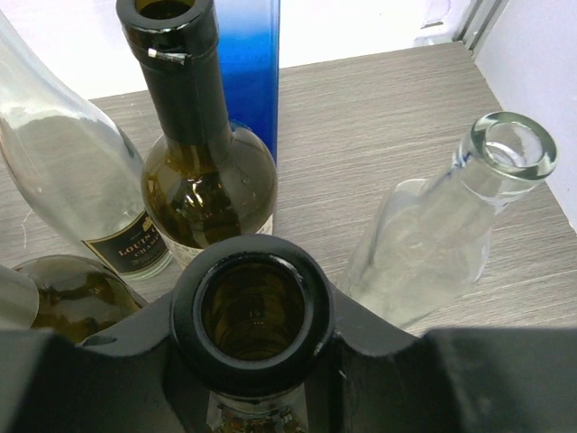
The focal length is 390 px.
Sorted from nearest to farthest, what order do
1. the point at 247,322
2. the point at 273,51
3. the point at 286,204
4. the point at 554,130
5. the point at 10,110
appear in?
the point at 247,322 < the point at 10,110 < the point at 273,51 < the point at 286,204 < the point at 554,130

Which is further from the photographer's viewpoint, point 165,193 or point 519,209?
point 519,209

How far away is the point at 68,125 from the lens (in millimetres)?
210

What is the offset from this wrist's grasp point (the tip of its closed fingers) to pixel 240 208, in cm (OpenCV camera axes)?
(-1.1, -2.4, 4.3)

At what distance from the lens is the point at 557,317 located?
0.375m

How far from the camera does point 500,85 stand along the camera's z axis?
512 mm

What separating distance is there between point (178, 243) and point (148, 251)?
13.0 cm

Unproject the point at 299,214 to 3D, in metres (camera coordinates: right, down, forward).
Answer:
(0.011, -0.002, 0.411)

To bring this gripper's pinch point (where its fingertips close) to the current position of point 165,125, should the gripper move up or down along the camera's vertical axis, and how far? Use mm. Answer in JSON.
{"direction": "up", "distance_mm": 56}

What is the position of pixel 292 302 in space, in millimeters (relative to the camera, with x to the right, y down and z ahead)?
(1, 21, 95)

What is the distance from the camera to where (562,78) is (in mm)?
427

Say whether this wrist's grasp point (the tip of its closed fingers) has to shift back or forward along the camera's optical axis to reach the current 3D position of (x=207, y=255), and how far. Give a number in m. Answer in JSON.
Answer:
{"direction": "back", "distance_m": 0.058}

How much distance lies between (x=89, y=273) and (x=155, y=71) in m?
0.095

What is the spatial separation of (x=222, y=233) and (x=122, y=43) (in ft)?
1.215

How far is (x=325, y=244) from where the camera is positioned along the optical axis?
39.7 cm

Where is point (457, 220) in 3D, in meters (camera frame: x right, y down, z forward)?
(0.071, 0.002, 0.169)

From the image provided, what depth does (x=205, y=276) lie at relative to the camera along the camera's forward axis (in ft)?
0.289

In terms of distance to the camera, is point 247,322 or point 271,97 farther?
point 271,97

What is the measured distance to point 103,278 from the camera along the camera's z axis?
17.2 centimetres

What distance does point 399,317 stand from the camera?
248 millimetres

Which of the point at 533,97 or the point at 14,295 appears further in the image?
the point at 533,97

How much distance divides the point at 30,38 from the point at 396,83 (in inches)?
17.01

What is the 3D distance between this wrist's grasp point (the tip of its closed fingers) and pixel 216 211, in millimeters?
49

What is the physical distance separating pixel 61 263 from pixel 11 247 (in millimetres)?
285

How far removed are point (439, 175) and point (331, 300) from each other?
104 millimetres

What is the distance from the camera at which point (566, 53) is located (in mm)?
418

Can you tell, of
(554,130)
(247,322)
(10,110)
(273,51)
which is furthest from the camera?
(554,130)
